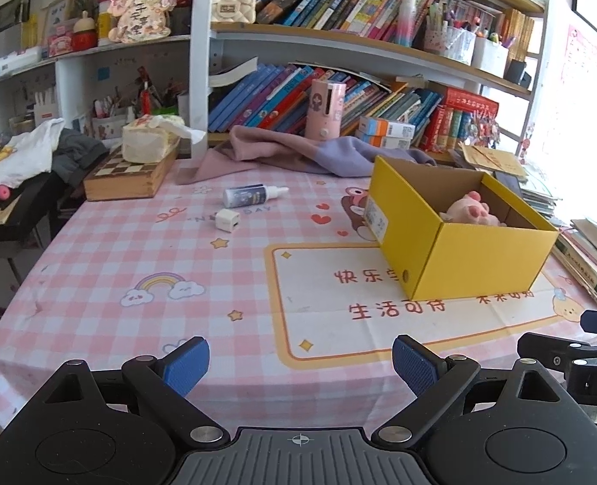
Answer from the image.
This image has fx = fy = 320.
Which is the more distant of the point at 339,249 and the point at 538,140? Answer in JSON. -> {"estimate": "point at 538,140"}
Guess how far the point at 182,332 is from the lens. (Unit: inches) Answer in JSON. -> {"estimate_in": 12.3}
Which is closer: the point at 455,138, the point at 362,220? Answer in JSON. -> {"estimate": "point at 362,220"}
Check which of the point at 323,59 and the point at 483,69 is farther from the camera. Answer in JSON. -> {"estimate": "point at 323,59"}
What's the straight distance from the point at 323,59 over to the point at 362,220, in inches? Answer in JSON. -> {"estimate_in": 23.0}
